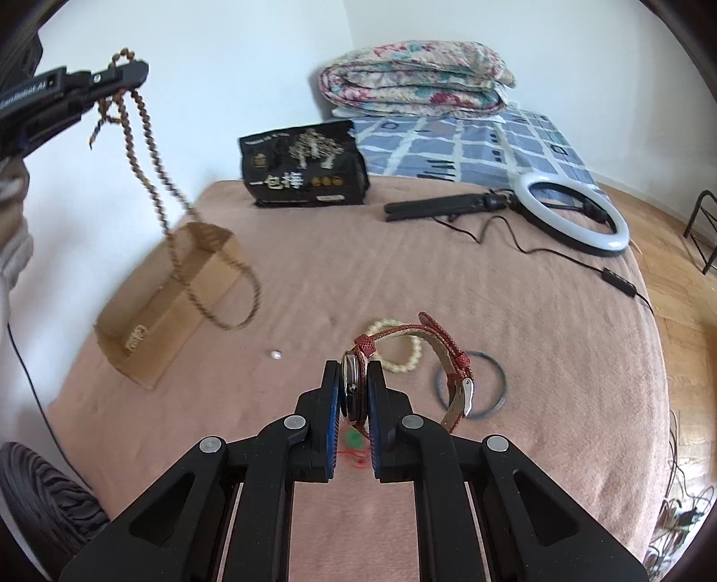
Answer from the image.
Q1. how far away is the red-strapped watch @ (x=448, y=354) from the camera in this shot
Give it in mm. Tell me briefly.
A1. The camera is 118 millimetres from the red-strapped watch @ (x=448, y=354).

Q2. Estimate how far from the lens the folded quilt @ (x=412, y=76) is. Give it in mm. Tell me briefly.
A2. The folded quilt @ (x=412, y=76) sits about 743 millimetres away.

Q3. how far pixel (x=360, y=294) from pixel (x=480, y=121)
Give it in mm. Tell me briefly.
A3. I get 895 millimetres.

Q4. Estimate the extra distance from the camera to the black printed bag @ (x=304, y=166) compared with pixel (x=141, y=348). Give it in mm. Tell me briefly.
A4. It's 177 millimetres deeper.

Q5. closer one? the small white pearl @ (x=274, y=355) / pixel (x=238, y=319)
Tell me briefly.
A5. The nearer one is the small white pearl @ (x=274, y=355).

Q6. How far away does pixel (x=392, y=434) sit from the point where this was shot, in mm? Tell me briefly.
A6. Roughly 71 millimetres from the viewpoint.

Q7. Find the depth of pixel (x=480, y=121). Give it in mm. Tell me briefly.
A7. I'd estimate 771 millimetres.

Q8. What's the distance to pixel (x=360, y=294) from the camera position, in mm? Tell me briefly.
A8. It's roughly 332 millimetres from the lens.

